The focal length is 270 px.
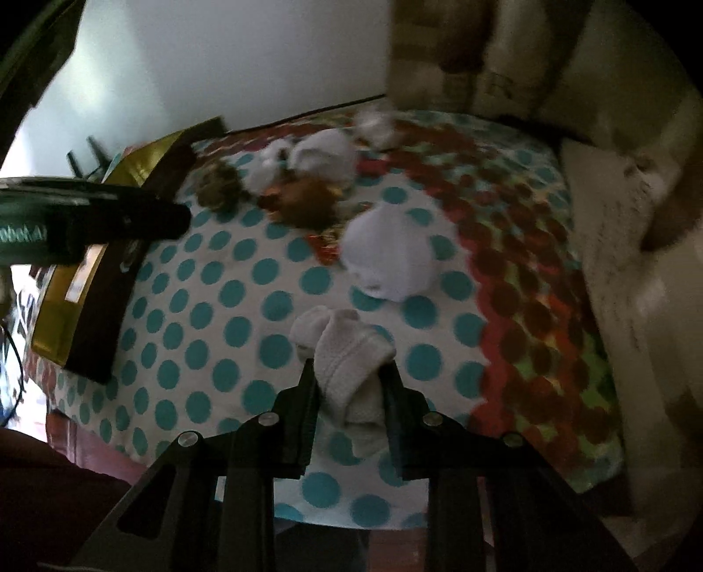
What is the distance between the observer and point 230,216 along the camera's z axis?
9.52 inches

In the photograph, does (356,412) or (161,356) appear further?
(161,356)

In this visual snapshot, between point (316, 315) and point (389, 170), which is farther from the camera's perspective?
point (389, 170)

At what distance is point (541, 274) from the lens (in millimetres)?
179

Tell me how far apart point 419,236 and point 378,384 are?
10.1cm

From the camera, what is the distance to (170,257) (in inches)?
9.02

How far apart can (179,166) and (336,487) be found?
38.7 centimetres

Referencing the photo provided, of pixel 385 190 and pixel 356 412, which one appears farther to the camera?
pixel 385 190

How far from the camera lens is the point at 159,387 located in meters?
0.169

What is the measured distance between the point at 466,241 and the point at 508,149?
0.184 meters

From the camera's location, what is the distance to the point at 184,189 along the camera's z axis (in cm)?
28.1

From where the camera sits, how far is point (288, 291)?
0.644 feet

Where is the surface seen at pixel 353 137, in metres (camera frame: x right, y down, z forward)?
(0.003, -0.194, 0.285)

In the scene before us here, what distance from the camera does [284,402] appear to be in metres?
0.091

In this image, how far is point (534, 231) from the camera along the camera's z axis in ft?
0.651

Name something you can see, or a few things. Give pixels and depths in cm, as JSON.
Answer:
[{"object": "rolled white sock", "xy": [387, 251], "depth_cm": 15.9}, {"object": "crumpled white sock", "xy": [343, 348], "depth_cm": 10.3}, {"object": "dotted tablecloth", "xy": [246, 282], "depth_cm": 20.4}, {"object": "greenish ball", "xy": [218, 185], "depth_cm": 20.9}, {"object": "brown toy", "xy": [308, 203], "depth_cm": 19.6}]

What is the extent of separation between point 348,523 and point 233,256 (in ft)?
0.725

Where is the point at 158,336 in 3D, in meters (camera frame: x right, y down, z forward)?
(-0.167, 0.032, 0.190)
